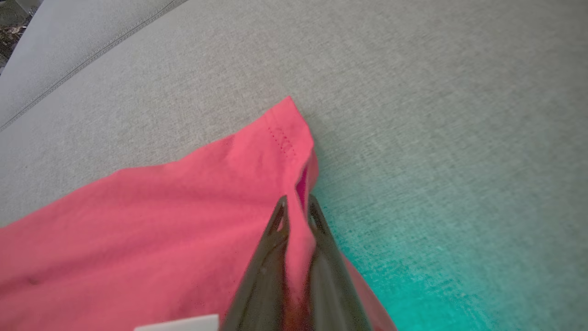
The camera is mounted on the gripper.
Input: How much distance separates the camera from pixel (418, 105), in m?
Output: 0.111 m.
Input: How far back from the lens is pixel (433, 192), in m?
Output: 0.095 m.
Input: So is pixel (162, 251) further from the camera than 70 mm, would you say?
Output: Yep.
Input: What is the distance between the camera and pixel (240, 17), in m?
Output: 0.186 m.
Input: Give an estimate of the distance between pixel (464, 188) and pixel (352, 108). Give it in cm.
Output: 6.3 cm.
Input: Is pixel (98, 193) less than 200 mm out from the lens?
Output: Yep.
